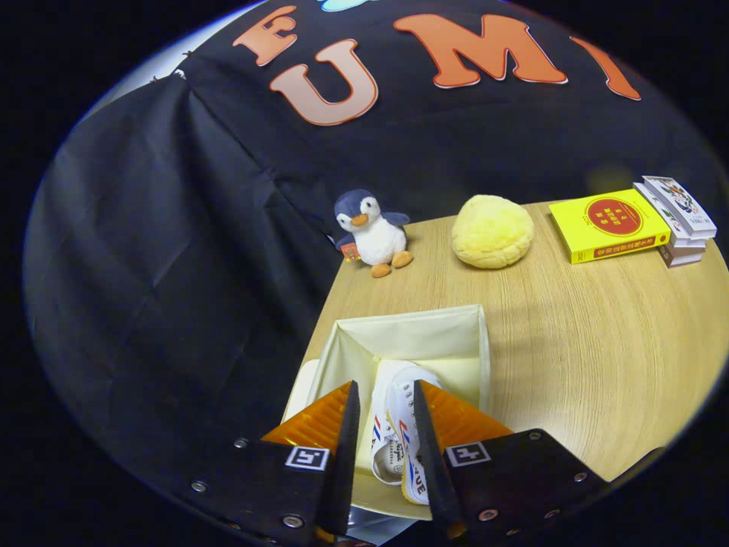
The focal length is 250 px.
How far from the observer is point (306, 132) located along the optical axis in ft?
2.119

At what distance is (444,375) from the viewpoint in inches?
13.72

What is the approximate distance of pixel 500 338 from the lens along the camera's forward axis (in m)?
0.354

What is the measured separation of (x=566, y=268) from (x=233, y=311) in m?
0.973

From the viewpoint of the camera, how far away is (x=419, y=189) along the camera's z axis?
70.4 centimetres

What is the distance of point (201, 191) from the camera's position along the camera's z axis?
69.2cm

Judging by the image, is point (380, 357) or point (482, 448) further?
point (380, 357)

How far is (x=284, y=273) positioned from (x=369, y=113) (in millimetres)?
735

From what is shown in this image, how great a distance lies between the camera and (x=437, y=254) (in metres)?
0.567

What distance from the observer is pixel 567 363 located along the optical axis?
10.21 inches

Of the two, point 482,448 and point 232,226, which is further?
point 232,226

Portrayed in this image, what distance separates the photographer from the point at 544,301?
35.3 centimetres

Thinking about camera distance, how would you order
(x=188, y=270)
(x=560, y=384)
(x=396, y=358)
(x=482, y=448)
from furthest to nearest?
(x=188, y=270) > (x=396, y=358) > (x=560, y=384) > (x=482, y=448)

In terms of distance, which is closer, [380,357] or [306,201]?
[380,357]

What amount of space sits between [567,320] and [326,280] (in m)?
0.946

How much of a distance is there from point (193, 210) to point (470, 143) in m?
0.870

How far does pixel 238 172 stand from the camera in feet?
2.417

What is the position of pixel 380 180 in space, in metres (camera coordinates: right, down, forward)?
(0.044, -0.333, 0.728)

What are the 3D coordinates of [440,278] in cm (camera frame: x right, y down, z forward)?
(16.0, 1.1, 51.3)

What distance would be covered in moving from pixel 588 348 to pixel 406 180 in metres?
0.670

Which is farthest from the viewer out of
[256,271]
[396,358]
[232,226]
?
[256,271]

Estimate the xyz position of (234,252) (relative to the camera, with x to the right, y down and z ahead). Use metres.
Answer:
(-0.484, -0.092, 0.834)

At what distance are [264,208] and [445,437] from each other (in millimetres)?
930
